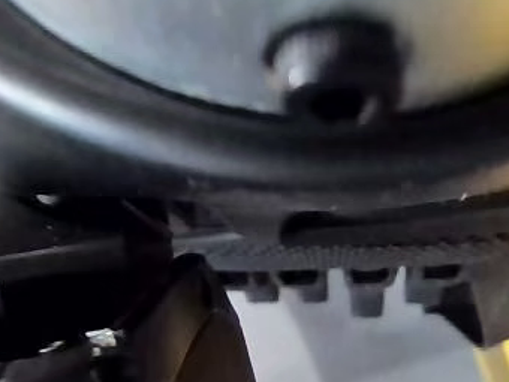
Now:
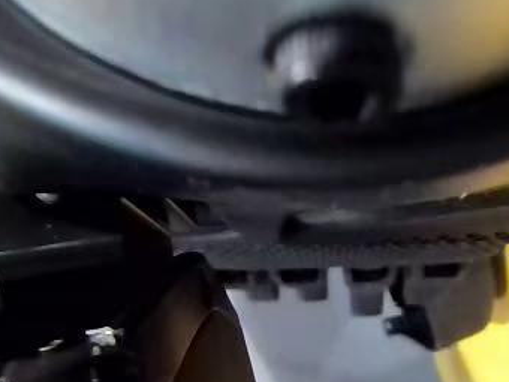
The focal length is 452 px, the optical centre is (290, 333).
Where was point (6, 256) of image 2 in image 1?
on the gripper
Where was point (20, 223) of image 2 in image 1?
on the gripper
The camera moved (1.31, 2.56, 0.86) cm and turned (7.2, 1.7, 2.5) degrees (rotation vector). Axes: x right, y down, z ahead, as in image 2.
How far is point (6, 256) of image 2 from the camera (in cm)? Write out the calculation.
Same point in image 1: it moves with the camera, so can't triangulate
Depth by eye ≈ 6.5 cm
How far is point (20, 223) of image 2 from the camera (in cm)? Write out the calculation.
Same point in image 1: it moves with the camera, so can't triangulate
Depth by eye ≈ 6.6 cm
